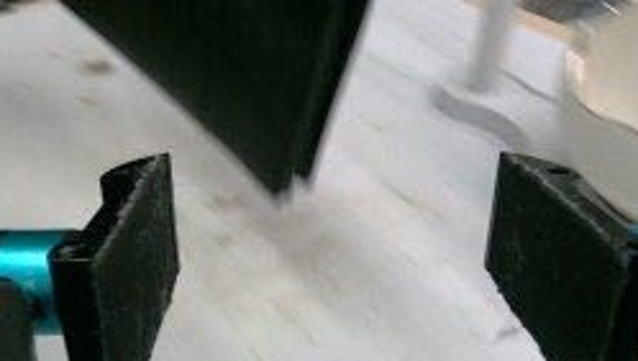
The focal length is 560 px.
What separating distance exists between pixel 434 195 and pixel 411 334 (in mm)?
98

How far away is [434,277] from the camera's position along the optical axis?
0.259m

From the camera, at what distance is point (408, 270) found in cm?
26.3

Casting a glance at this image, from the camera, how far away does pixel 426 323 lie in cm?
23.7

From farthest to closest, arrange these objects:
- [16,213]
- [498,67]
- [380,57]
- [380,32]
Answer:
[380,32] > [380,57] > [498,67] > [16,213]

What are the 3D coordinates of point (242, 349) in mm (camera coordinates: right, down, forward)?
(-32, 70, 225)

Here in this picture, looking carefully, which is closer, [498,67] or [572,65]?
[572,65]

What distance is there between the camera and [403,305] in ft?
0.805

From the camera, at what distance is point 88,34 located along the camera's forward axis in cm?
49.5

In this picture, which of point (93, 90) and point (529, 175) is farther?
point (93, 90)

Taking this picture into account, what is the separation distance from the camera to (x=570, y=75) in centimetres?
26.3

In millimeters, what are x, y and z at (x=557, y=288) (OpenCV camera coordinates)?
(39, 18, 92)

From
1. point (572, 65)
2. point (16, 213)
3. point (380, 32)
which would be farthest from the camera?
point (380, 32)

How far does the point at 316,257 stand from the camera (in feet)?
0.886

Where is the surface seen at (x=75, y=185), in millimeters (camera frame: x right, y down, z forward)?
(-142, 3, 318)

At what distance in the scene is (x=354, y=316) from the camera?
24.0cm

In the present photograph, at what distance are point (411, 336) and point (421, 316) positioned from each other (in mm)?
12

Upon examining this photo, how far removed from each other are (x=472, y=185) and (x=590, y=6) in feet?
8.333

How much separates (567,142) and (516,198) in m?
0.180

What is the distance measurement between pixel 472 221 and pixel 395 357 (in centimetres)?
9.8

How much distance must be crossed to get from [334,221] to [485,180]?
0.093m

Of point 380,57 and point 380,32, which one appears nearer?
point 380,57

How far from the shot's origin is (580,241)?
0.280ft
